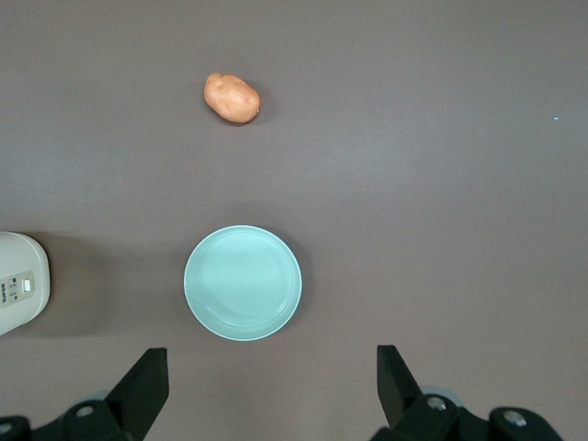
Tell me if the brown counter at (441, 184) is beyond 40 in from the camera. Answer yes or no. No.
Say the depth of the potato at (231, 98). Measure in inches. 21.5 in.
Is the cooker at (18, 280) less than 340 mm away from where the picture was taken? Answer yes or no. No.
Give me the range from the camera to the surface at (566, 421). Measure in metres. 0.641 m.
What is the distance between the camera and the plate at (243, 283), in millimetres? 615 mm.
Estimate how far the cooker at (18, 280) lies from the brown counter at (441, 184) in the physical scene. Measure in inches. 27.4 in.
